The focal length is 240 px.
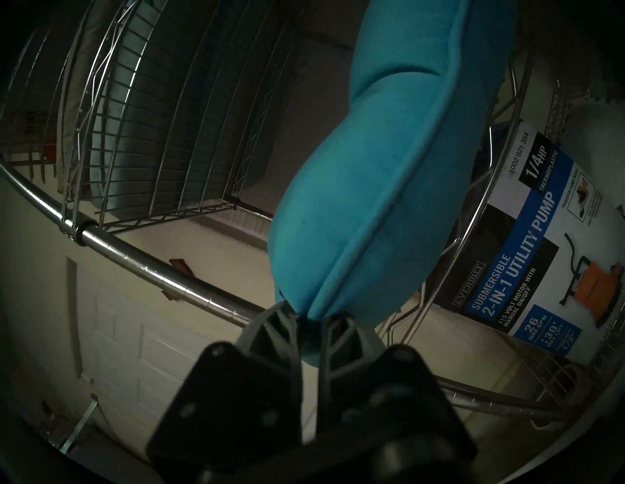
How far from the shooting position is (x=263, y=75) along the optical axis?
53.1 centimetres

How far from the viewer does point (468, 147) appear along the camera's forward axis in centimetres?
9.8

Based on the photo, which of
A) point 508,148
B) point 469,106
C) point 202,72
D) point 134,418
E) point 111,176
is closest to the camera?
point 469,106

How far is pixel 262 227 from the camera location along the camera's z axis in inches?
30.70

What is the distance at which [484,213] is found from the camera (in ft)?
0.684

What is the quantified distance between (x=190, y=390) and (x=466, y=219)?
20.7cm

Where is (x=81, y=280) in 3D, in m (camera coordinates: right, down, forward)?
(-1.060, 0.185, 0.916)

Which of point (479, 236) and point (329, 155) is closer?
point (329, 155)

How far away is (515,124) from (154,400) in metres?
1.561

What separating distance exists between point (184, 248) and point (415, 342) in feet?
2.723

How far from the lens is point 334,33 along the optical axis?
63.4cm

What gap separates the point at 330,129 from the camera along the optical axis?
2.330 feet

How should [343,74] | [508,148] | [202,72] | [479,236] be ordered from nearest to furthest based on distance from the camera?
[508,148] → [479,236] → [202,72] → [343,74]

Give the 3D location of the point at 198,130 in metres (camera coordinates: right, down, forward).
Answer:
(-0.204, -0.198, 0.404)

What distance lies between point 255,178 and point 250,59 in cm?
35.1

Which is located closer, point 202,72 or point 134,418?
point 202,72

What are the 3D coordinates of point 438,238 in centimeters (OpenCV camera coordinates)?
(6.1, -0.1, 11.2)

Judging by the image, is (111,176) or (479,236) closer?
(479,236)

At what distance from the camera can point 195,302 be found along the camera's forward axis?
220mm

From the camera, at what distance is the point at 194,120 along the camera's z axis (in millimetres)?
383

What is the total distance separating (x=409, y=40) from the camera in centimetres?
8.8

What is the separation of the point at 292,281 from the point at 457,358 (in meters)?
0.899

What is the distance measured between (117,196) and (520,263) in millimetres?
497
